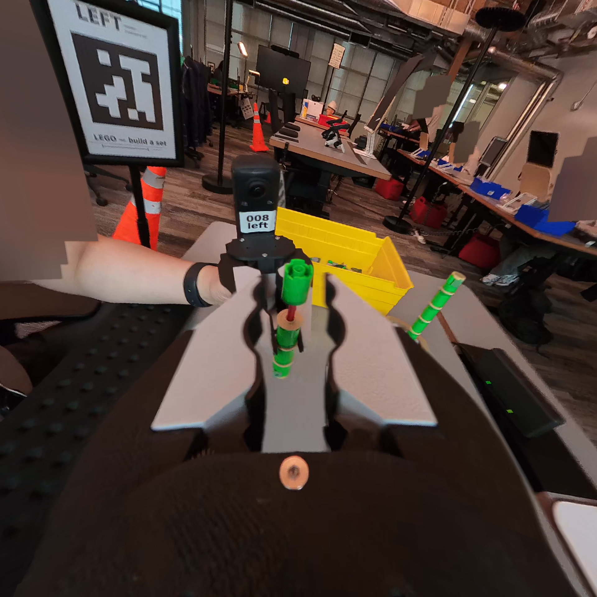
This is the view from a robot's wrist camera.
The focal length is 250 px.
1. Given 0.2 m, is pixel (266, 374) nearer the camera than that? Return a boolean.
False
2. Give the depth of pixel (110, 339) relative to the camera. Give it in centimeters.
It's roughly 31.3 cm from the lens.
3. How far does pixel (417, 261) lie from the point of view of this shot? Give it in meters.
Looks like 2.633 m.
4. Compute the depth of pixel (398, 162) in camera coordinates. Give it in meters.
It's 4.529 m away.
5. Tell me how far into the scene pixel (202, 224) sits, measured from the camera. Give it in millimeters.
Pixel (202, 224) sits about 2091 mm away.
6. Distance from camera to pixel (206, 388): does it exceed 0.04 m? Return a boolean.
True
